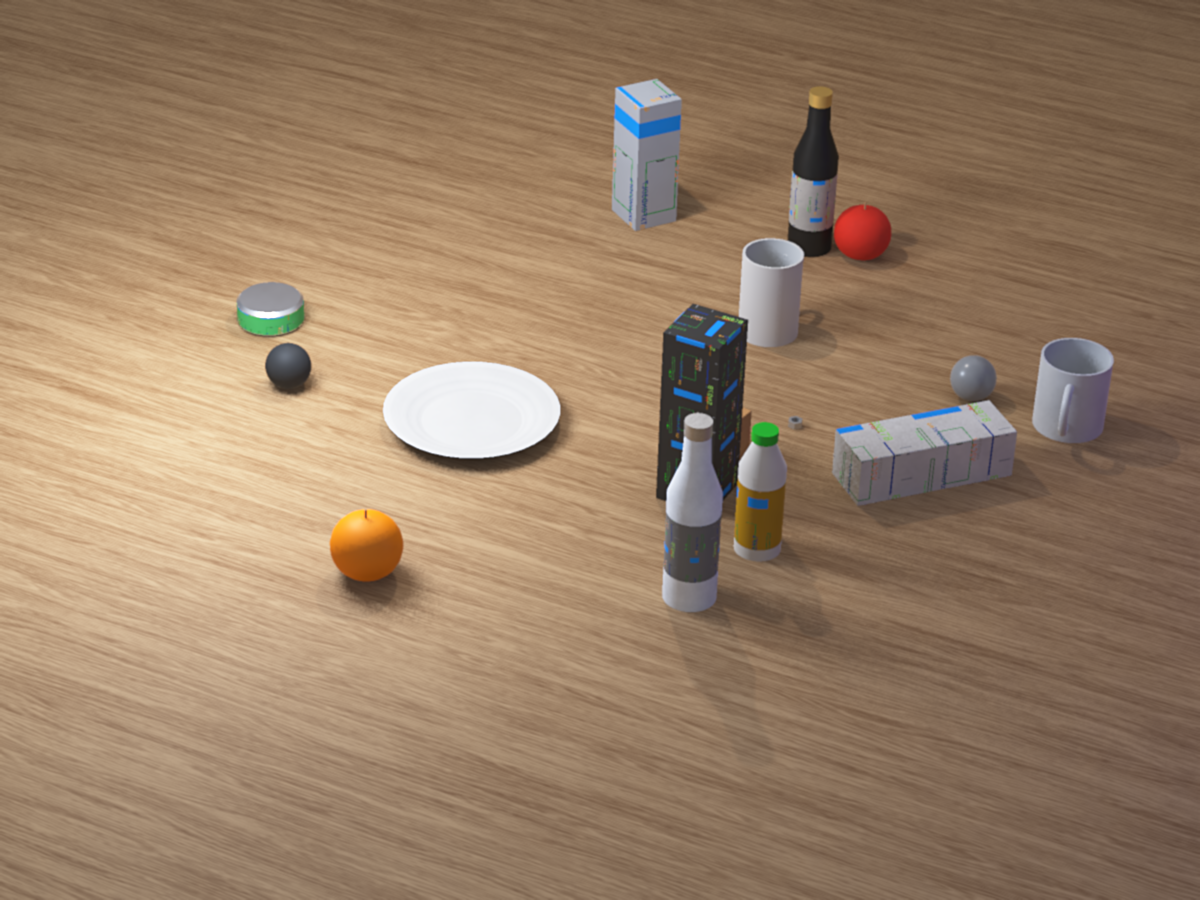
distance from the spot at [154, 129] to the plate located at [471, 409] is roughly 0.87m
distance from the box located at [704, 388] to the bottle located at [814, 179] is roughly 0.63m
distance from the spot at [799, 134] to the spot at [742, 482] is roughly 1.06m
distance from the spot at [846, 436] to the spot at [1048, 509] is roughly 0.25m
